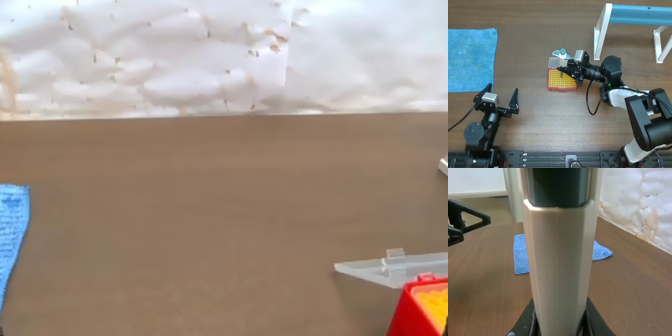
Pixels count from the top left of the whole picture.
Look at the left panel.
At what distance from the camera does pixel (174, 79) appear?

The depth is 60.6cm.

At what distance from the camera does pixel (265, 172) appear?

The depth is 51.0cm.

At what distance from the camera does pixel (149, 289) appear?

The depth is 34.1cm.

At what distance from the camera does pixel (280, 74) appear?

The depth is 63.8cm.

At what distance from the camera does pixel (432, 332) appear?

The depth is 25.9cm.

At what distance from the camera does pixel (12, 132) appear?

The depth is 55.0cm.

